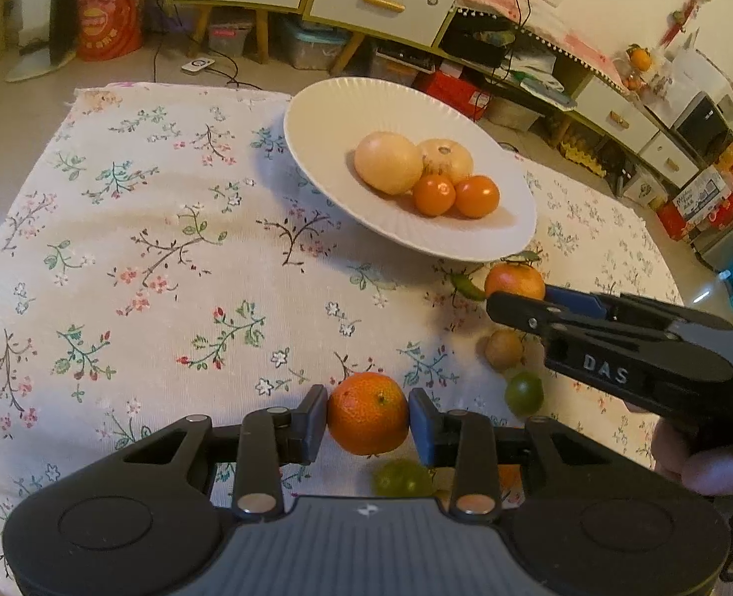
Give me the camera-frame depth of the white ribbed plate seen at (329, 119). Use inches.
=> The camera sees the white ribbed plate seen at (329, 119) at a depth of 10.5 inches.
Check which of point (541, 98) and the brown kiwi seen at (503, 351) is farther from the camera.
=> Out of point (541, 98) and the brown kiwi seen at (503, 351), the one further from the camera is point (541, 98).
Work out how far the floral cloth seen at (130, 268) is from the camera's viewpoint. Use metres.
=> Looking through the camera, the floral cloth seen at (130, 268) is about 0.182 metres away.
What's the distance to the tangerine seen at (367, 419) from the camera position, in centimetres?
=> From the lens, the tangerine seen at (367, 419) is about 13.5 centimetres away.
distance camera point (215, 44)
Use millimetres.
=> The depth of point (215, 44) is 835 millimetres.
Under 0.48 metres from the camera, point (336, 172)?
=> yes
